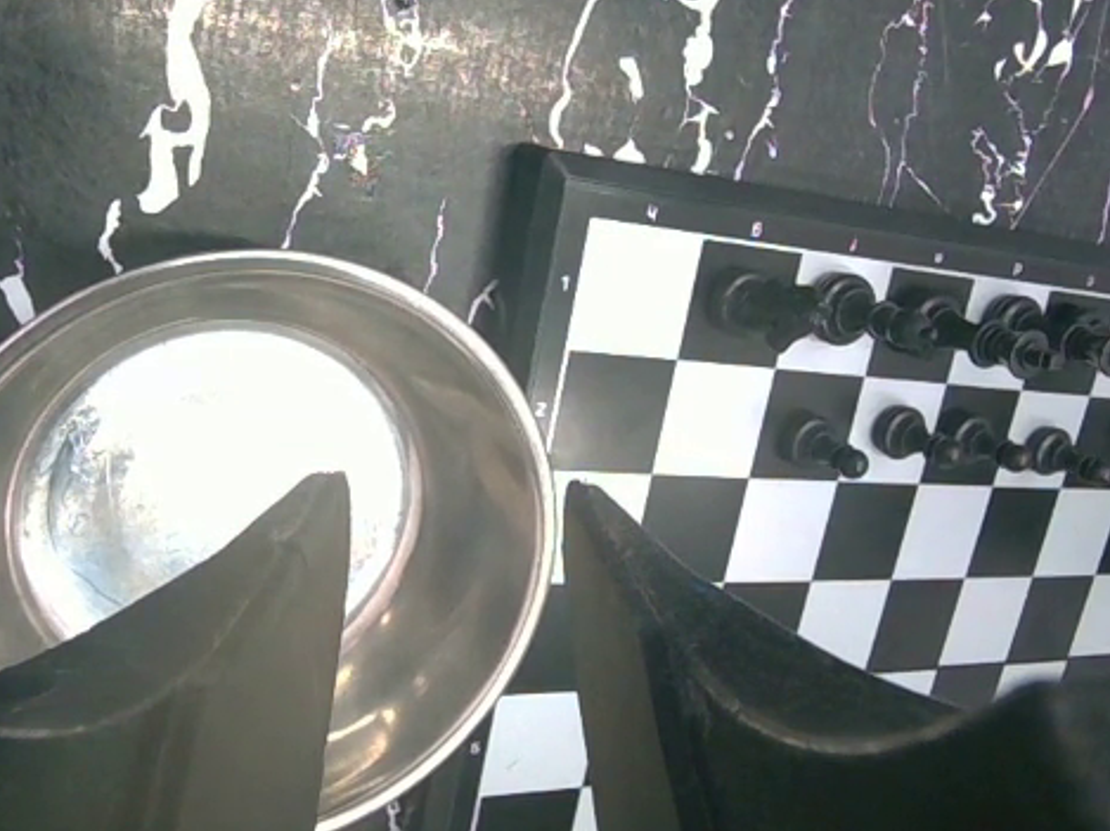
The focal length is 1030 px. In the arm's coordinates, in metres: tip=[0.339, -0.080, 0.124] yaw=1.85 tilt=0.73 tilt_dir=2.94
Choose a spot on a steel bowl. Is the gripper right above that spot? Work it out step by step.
Steel bowl: at (237, 372)
Spot straight below the gripper: (293, 352)
Gap right in the image ≈ -0.013 m
Gap up in the image ≈ -0.005 m
Image right, in the arm's axes = (cos(yaw), sin(yaw)) = (cos(1.85), sin(1.85)) = (-0.276, 0.961)
Image up, in the arm's axes = (-sin(yaw), cos(yaw)) = (-0.961, -0.276)
Move = gap right × image right + gap up × image up = -0.013 × (-0.276, 0.961) + (-0.005) × (-0.961, -0.276) = (0.008, -0.011) m
Goal = tip + move = (0.339, -0.080) + (0.008, -0.011) = (0.347, -0.091) m
Distance to move = √(0.008² + (-0.011)²) = 0.014 m
Lined up (within 0.02 m)? 0.014 < 0.02, so yes
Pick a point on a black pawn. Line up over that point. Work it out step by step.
Black pawn: at (815, 448)
Spot straight below the gripper: (293, 352)
Gap right in the image ≈ 0.143 m
Gap up in the image ≈ -0.037 m
Image right, in the arm's axes = (cos(yaw), sin(yaw)) = (cos(1.85), sin(1.85)) = (-0.276, 0.961)
Image up, in the arm's axes = (-sin(yaw), cos(yaw)) = (-0.961, -0.276)
Move = gap right × image right + gap up × image up = 0.143 × (-0.276, 0.961) + (-0.037) × (-0.961, -0.276) = (-0.004, 0.148) m
Goal = tip + move = (0.339, -0.080) + (-0.004, 0.148) = (0.335, 0.068) m
Distance to move = √((-0.004)² + 0.148²) = 0.148 m
Already lined up (within 0.02 m)? 0.148 ≥ 0.02, so no
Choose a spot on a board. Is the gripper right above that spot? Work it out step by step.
Board: at (969, 574)
Spot straight below the gripper: (293, 352)
Gap right in the image ≈ 0.214 m
Gap up in the image ≈ -0.088 m
Image right, in the arm's axes = (cos(yaw), sin(yaw)) = (cos(1.85), sin(1.85)) = (-0.276, 0.961)
Image up, in the arm's axes = (-sin(yaw), cos(yaw)) = (-0.961, -0.276)
Move = gap right × image right + gap up × image up = 0.214 × (-0.276, 0.961) + (-0.088) × (-0.961, -0.276) = (0.026, 0.230) m
Goal = tip + move = (0.339, -0.080) + (0.026, 0.230) = (0.365, 0.150) m
Distance to move = √(0.026² + 0.230²) = 0.231 m
Lined up (within 0.02 m)? 0.231 ≥ 0.02, so no
